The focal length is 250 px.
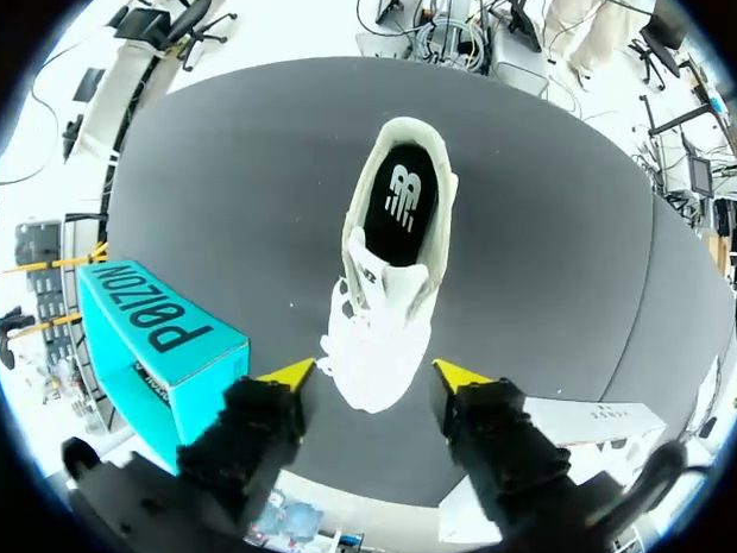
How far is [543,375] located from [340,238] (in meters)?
0.318

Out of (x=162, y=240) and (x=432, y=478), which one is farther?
(x=162, y=240)

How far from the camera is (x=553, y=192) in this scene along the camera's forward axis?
0.746 feet

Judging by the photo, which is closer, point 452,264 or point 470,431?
point 470,431

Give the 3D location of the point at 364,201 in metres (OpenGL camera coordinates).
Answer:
(-0.003, 0.060, -0.195)

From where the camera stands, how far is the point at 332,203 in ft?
0.912

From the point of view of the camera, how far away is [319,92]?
264 millimetres

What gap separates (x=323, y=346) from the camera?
302 mm

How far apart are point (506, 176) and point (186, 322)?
456mm

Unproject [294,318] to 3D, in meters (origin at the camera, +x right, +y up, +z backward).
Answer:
(-0.094, -0.053, -0.305)

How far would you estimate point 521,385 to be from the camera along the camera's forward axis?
26.2 cm

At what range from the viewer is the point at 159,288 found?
331 mm

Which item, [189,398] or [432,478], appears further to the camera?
[432,478]

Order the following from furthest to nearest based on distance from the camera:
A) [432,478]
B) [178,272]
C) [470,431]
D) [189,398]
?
1. [178,272]
2. [432,478]
3. [189,398]
4. [470,431]

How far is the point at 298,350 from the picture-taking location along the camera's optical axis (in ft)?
1.016

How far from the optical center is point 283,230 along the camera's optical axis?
293 millimetres

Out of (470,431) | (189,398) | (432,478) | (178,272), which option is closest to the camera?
(470,431)

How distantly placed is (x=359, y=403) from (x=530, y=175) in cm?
32.1

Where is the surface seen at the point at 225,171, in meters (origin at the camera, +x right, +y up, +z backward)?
(-0.211, 0.153, -0.302)

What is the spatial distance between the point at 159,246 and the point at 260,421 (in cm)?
46.6

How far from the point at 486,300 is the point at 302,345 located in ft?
0.761

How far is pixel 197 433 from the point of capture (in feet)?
0.700

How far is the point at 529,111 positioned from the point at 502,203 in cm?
14.3
